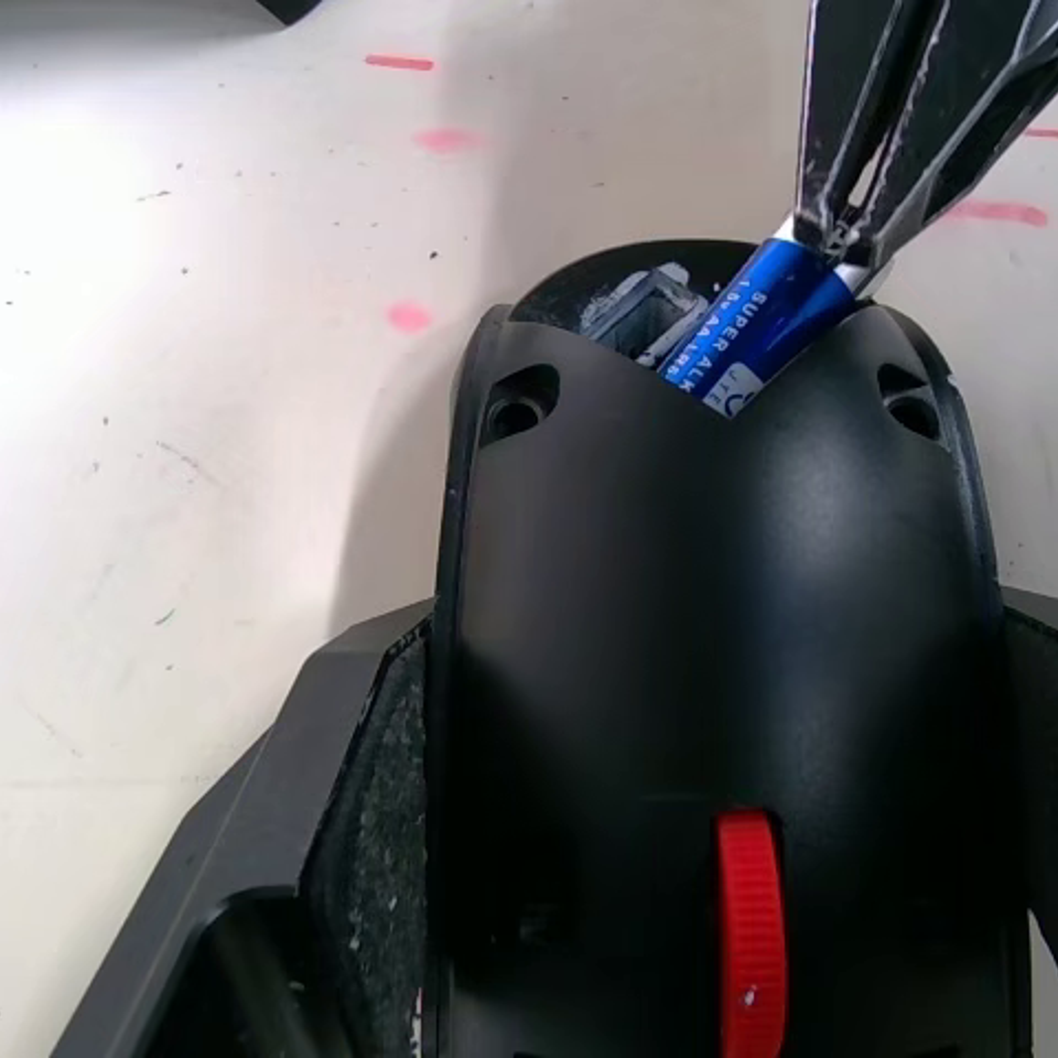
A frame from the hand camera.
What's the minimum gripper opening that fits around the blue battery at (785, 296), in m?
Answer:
About 0.011 metres.
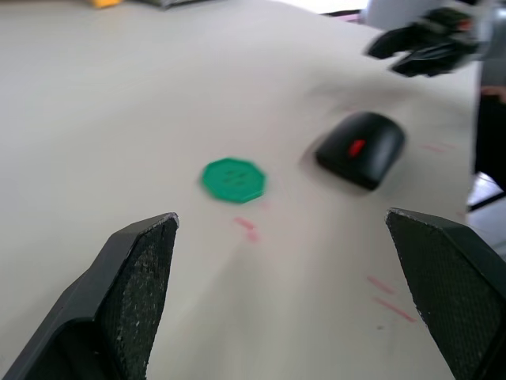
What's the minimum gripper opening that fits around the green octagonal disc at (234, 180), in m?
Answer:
About 0.047 metres.
